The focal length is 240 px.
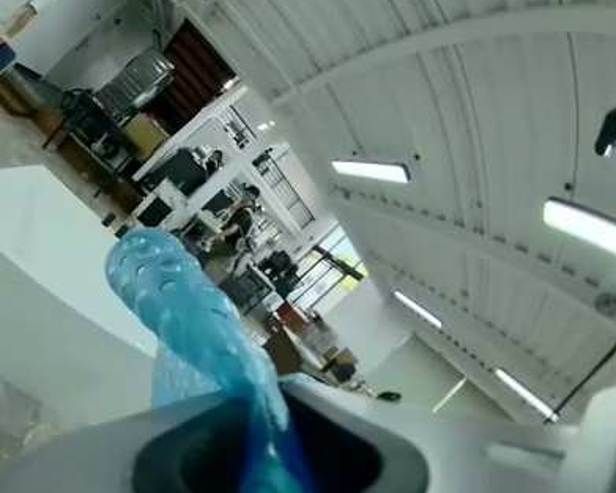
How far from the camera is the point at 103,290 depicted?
2.670ft

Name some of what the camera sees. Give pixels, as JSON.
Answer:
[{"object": "blue mat", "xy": [219, 374]}]

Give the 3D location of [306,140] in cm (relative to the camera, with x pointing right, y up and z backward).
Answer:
(1.2, 211.6, -464.0)

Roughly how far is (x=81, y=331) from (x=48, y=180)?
1.042m

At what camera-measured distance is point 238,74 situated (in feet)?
12.035

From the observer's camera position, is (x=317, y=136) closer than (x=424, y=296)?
Yes

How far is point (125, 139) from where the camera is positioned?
8.739ft

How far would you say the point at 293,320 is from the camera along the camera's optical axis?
570.7 centimetres

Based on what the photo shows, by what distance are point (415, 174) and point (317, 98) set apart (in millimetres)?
1767

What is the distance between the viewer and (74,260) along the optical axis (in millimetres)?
756

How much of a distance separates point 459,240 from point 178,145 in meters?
4.915

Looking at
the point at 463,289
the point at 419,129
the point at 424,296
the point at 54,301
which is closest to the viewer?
the point at 54,301

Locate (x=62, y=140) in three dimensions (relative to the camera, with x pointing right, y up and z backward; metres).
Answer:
(-3.786, 1.847, -2.432)

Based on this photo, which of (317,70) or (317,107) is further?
(317,107)

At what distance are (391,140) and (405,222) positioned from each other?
1288 millimetres

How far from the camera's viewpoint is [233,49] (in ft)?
10.927

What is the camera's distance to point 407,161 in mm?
3031

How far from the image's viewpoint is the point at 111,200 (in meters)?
3.092
